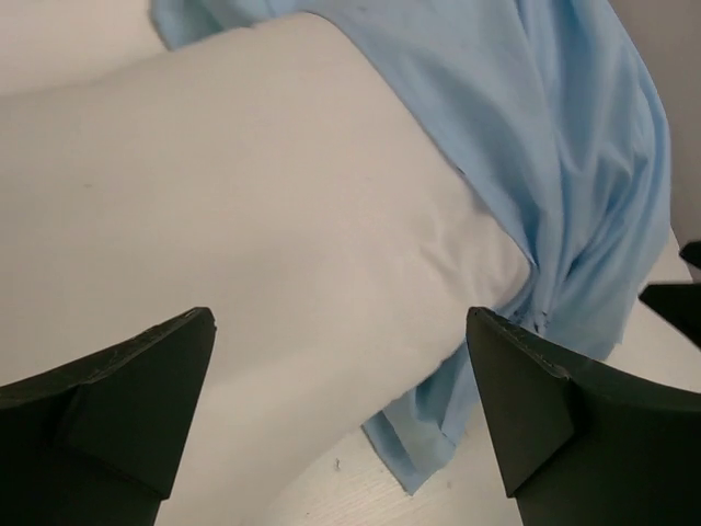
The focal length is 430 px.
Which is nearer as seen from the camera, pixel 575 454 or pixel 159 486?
pixel 575 454

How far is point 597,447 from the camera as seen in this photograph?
7.0 cm

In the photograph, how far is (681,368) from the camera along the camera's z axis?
1.816ft

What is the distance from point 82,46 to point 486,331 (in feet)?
1.45

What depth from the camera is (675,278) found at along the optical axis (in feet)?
1.86

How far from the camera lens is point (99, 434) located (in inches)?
3.37

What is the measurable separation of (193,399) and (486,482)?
1.311 ft

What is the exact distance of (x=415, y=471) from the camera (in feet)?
1.35

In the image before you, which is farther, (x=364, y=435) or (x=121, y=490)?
(x=364, y=435)

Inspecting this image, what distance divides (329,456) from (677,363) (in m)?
0.48

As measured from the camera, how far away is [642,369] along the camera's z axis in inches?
20.84

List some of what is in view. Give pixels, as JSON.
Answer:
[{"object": "pillow", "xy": [241, 219]}, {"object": "pillowcase", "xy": [569, 164]}]

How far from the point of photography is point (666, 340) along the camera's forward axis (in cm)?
55.4

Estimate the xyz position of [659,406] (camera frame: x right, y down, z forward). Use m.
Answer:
(0.045, 0.020, 0.062)

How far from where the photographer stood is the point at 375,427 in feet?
1.33

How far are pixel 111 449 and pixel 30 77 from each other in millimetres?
410

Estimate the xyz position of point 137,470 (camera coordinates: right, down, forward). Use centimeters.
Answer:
(-5.0, 4.7, 10.0)

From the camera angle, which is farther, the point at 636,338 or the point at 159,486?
the point at 636,338
